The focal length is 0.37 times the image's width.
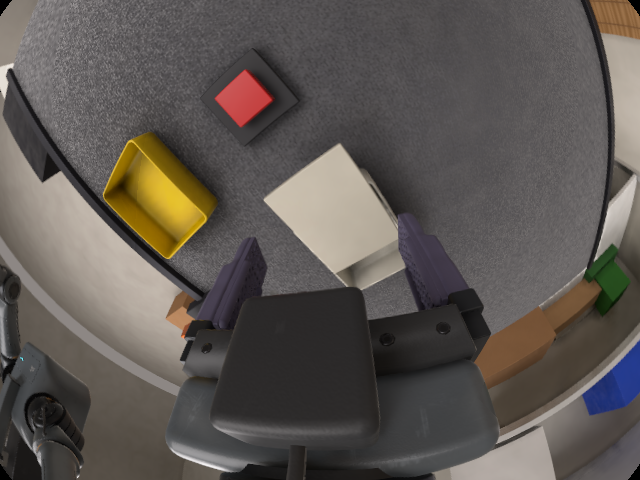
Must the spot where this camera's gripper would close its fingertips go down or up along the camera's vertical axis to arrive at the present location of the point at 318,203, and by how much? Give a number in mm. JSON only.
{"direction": "up", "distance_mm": 44}

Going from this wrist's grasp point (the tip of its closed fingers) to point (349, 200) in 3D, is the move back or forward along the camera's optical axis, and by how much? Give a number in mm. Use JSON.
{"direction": "forward", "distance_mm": 111}

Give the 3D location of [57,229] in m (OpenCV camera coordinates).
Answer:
(-2.638, -0.106, 1.292)

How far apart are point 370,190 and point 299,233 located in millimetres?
103

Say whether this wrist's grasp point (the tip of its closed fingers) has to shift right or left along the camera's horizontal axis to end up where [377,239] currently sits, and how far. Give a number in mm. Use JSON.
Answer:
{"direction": "right", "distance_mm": 70}

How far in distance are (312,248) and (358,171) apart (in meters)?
0.118

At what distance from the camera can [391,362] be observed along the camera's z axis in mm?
56

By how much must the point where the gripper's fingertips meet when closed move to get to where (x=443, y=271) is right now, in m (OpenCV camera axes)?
(0.049, 0.012, -0.065)

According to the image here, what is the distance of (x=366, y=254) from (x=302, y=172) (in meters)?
0.143

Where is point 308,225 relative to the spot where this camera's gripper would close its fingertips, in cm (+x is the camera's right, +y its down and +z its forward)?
(-2.0, -2.0, 13.1)

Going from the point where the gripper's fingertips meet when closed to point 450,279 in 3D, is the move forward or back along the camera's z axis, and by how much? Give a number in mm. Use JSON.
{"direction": "back", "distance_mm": 70}

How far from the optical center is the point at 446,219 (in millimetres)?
354

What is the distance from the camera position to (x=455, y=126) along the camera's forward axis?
26.3cm

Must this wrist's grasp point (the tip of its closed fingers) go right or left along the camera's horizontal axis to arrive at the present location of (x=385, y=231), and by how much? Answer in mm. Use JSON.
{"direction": "right", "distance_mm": 79}

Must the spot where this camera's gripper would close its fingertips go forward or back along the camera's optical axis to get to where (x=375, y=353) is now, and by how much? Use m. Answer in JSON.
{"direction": "back", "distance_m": 0.098}

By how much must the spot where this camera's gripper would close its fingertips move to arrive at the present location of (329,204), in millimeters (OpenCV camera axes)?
(6, -43, 114)

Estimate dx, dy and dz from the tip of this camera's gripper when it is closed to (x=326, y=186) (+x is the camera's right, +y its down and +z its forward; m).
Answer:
(0.002, -0.062, 0.100)

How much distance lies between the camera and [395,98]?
247 mm

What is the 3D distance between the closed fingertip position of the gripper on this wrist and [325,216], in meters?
0.127

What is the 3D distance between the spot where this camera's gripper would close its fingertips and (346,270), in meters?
0.248
